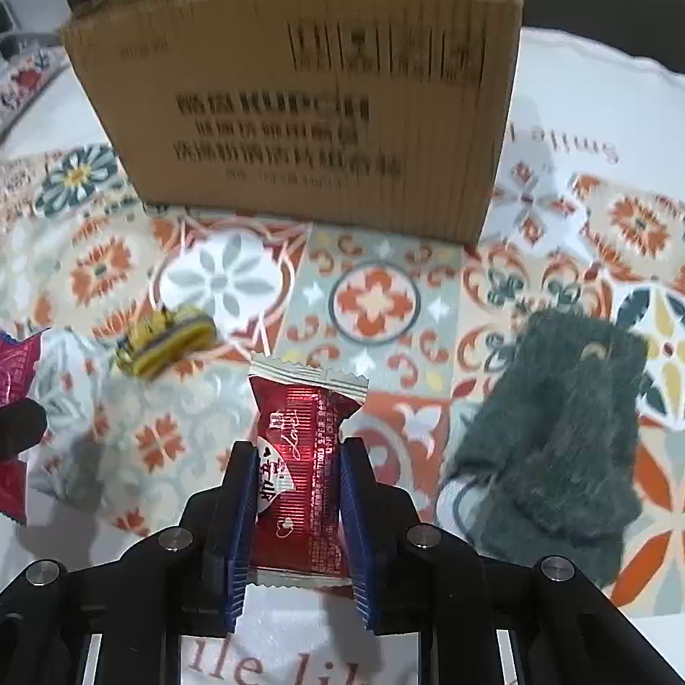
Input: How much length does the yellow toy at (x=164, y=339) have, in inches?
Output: Roughly 2.3 in.
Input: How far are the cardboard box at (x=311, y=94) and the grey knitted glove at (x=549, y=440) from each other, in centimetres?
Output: It comes to 17.6 cm.
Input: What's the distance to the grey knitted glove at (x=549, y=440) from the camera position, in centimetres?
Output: 14.0 cm or so.
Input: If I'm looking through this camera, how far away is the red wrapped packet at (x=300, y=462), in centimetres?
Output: Its depth is about 10.8 cm.
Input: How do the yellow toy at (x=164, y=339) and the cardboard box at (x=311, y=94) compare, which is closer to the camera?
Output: The cardboard box is nearer.
